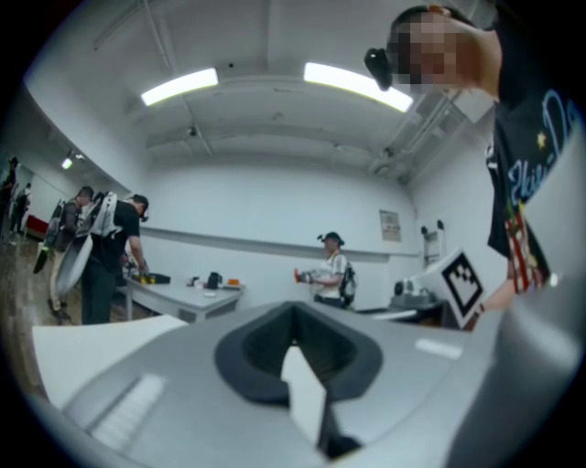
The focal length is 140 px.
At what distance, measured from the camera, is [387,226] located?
7.134 feet

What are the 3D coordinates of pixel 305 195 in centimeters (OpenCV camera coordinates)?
(17.3, -63.0, 219.6)

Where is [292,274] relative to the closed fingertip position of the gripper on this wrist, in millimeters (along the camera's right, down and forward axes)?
(-39, 537, 1818)

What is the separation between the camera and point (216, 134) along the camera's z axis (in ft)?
6.190

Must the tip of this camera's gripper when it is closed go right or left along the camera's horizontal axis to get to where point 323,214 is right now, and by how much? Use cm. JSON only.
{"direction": "right", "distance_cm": 44.7}

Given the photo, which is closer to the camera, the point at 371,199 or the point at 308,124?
the point at 308,124

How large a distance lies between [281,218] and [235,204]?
2.543 feet

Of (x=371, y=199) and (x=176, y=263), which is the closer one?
(x=176, y=263)

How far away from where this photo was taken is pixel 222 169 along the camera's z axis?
223.0 centimetres

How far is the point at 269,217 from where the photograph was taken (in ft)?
6.713

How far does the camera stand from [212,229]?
6.314 ft

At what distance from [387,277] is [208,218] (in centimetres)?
306.5

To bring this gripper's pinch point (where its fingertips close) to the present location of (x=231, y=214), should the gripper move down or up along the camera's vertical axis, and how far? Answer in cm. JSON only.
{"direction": "up", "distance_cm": 35.3}

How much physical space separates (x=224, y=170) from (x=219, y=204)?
70.4 cm

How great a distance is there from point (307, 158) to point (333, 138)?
24.58 inches

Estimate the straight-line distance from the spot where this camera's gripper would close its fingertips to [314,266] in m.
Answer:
1.939

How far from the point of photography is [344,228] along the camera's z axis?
2.093 m

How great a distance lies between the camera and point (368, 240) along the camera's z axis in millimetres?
2068

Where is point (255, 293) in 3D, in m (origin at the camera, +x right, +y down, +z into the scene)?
(-0.546, 0.851, 1.814)

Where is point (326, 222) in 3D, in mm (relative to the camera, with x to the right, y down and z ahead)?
(489, -172, 2094)

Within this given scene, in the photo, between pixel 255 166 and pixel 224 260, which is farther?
pixel 255 166

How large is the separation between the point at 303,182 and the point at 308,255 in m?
1.226

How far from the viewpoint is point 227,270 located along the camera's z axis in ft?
6.149

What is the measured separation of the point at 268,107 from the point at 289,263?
240.4 cm

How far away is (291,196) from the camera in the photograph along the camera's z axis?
7.124 ft
